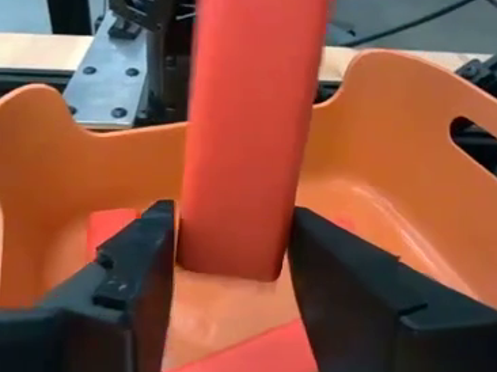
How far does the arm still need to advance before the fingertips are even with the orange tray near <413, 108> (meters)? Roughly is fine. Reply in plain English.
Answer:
Looking down the gripper's axis, the fingertips are behind the orange tray near <413, 108> by 0.11 meters.
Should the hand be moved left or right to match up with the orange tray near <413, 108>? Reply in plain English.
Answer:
Relative to the gripper, the orange tray near <413, 108> is on the right.
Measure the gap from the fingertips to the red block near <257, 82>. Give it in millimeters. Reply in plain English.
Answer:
From the fingertips, the distance to the red block near <257, 82> comes to 40 millimeters.
